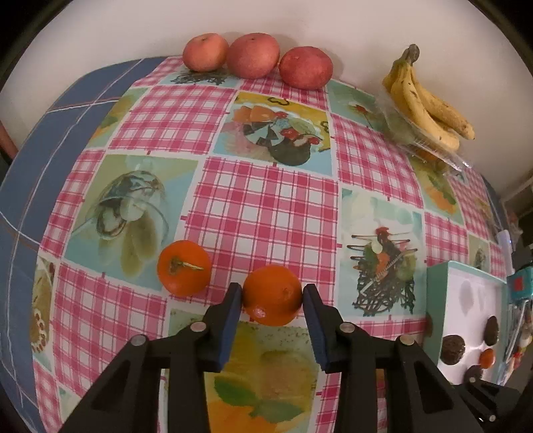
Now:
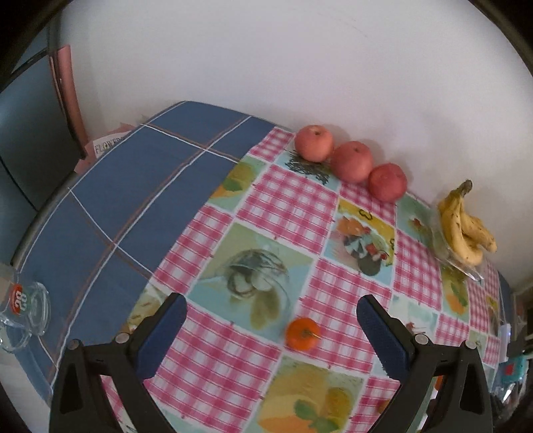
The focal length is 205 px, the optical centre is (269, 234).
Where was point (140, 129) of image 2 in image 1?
[44, 117]
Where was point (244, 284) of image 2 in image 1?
[112, 219]
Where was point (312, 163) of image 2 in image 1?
[206, 72]
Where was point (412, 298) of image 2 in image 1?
[375, 192]
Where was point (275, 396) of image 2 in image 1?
hidden
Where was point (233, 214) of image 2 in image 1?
[106, 147]
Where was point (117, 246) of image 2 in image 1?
[20, 233]
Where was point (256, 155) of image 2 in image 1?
[139, 85]
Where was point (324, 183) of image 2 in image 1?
[218, 84]
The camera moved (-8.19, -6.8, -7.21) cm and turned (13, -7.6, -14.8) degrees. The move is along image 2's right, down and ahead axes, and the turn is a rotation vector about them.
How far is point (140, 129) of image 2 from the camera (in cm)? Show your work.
Match in image 1: (44, 117)
Lens distortion: too large to triangulate
Depth ≈ 34.5 cm
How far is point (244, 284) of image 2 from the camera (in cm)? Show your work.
Match in image 1: (112, 219)
Lens distortion: too large to triangulate
Depth ≈ 22.7 cm
